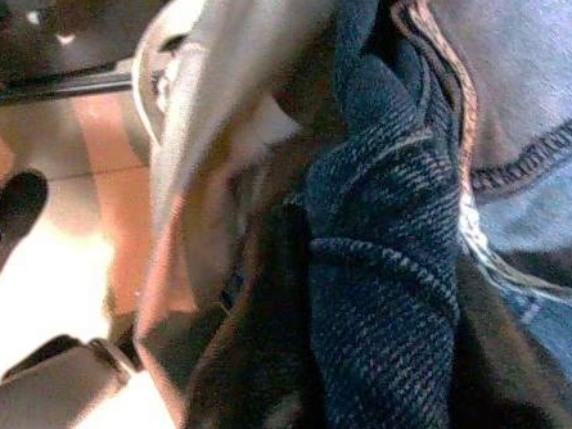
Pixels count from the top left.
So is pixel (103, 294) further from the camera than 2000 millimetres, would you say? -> Nope
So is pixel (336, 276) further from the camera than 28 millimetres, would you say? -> Yep
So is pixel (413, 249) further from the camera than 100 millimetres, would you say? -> Nope
